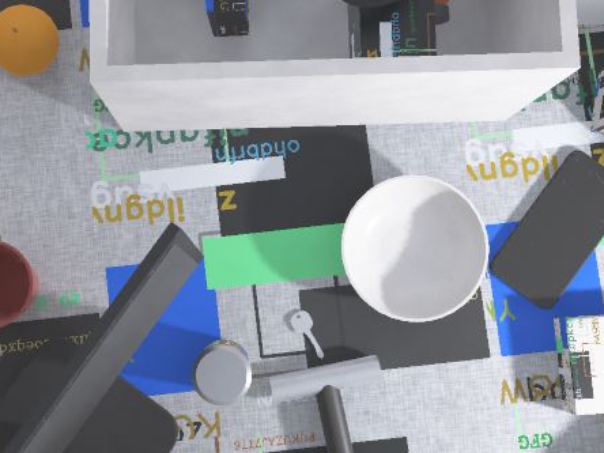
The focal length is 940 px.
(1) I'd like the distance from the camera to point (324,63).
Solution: 76.5 cm.
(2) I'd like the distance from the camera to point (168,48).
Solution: 97.8 cm.
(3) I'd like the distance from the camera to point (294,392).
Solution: 93.5 cm.
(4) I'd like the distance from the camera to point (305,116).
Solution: 92.9 cm.
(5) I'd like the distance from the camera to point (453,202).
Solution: 95.8 cm.
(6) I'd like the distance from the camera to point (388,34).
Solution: 86.9 cm.
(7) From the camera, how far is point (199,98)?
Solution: 82.9 cm.
